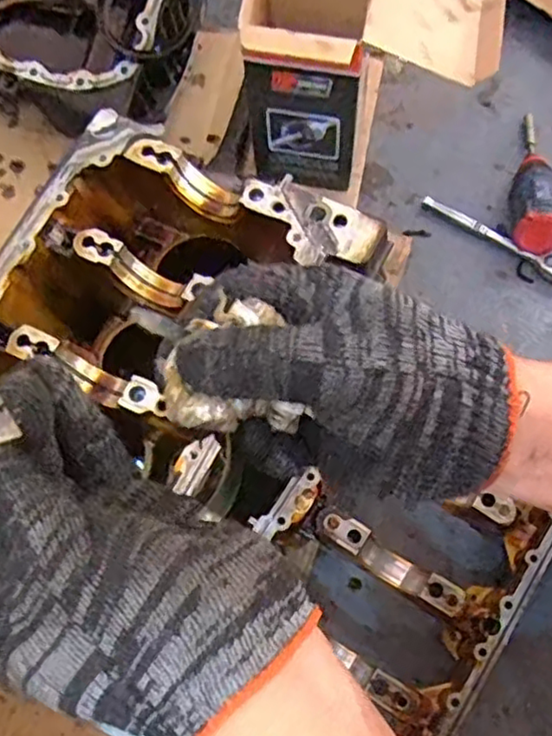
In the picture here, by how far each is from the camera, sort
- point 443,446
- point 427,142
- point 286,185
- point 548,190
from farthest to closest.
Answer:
point 427,142 → point 548,190 → point 286,185 → point 443,446

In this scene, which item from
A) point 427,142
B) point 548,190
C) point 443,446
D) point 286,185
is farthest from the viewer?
point 427,142

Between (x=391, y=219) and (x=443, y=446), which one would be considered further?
(x=391, y=219)

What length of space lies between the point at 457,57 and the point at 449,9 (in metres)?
0.054

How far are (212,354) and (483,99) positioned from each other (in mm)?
806

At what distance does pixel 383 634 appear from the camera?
2.026ft

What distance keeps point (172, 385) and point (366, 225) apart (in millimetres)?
322

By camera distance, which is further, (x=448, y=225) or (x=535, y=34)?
(x=535, y=34)

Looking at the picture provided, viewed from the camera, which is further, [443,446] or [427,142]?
[427,142]

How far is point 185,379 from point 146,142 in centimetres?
38.9

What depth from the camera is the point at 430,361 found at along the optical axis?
23.6 centimetres

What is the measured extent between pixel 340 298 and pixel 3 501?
5.53 inches

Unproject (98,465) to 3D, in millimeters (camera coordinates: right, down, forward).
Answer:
(-62, 36, 236)

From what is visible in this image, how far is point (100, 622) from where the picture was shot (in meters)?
0.176

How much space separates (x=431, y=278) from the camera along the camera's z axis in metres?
0.780

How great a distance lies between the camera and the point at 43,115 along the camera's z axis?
82.8cm

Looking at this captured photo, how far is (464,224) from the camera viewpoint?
0.805m

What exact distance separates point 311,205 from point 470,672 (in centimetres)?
40.4

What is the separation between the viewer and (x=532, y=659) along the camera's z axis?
0.606 m

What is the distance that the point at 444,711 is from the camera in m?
0.506

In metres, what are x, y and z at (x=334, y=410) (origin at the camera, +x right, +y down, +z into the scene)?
(0.021, 0.016, 0.234)

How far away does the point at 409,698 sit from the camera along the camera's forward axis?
1.654 feet

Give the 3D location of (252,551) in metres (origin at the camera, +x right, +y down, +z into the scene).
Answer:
(-0.008, 0.061, 0.212)
